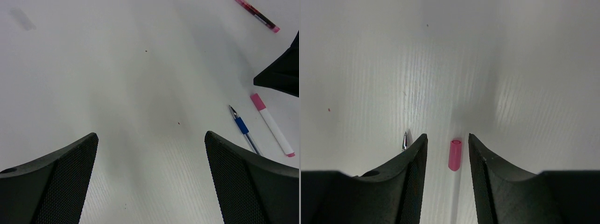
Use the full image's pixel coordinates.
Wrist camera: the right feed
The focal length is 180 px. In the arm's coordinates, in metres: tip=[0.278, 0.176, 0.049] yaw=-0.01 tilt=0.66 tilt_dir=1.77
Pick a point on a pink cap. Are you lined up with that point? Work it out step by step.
Pink cap: at (455, 154)
Going straight down, the gripper lands at: (453, 123)
Error right in the picture: about 0.002 m
Error up in the picture: about -0.031 m
Picture right, in the arm's axes = (cos(yaw), sin(yaw)) = (cos(-0.01), sin(-0.01)) = (1.000, -0.010)
Picture up, in the arm's axes = (-sin(yaw), cos(yaw)) = (0.010, 1.000)
Move = error right * picture right + error up * picture up = 0.002 * (1.000, -0.010) + (-0.031) * (0.010, 1.000) = (0.002, -0.031) m
Goal = tip + move = (0.278, 0.176) + (0.002, -0.031) = (0.280, 0.145) m
Distance to move = sqrt(0.002^2 + (-0.031)^2) = 0.031 m
Lined up (within 0.02 m)? 0.031 >= 0.02, so no
